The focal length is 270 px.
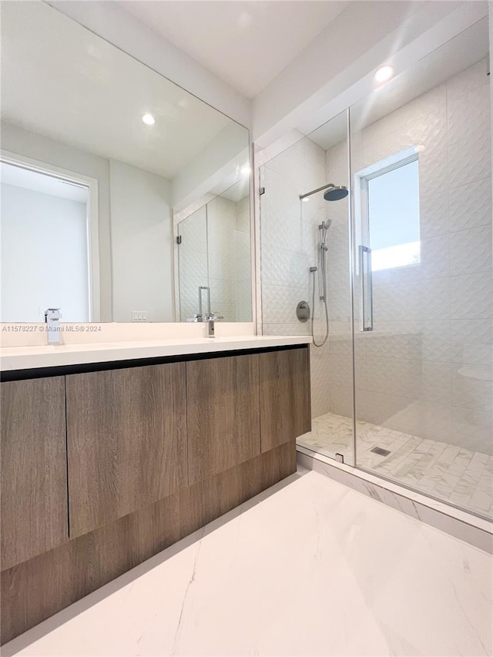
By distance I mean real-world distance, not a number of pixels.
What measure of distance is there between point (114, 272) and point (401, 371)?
2.03 metres

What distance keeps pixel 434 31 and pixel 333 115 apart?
718mm

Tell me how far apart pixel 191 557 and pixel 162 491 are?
12.9 inches

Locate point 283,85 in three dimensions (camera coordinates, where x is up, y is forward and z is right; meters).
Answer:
(1.62, 1.79, 0.25)

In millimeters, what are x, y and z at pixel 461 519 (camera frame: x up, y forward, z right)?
(-790, 1107, 891)

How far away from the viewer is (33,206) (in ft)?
3.85

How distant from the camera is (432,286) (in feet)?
6.25

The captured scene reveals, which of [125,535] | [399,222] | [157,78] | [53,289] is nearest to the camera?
[125,535]

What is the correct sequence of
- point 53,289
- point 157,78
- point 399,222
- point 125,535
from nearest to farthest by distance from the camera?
point 125,535, point 53,289, point 157,78, point 399,222

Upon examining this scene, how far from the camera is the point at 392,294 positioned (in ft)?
6.73

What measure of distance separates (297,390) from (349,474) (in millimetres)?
538

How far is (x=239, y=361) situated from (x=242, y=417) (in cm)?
25

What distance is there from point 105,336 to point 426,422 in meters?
2.10

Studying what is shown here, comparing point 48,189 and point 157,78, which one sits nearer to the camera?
point 48,189

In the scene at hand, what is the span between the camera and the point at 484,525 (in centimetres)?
106

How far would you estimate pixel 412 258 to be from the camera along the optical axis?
6.50ft

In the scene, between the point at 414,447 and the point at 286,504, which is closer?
the point at 286,504

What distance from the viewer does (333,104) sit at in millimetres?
1751

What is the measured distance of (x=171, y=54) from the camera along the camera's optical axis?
159 cm

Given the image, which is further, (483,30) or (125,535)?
(483,30)

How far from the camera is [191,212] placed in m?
1.73

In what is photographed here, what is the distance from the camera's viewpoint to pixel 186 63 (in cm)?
166

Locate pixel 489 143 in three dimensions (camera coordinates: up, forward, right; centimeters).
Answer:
(115, 167, 152)
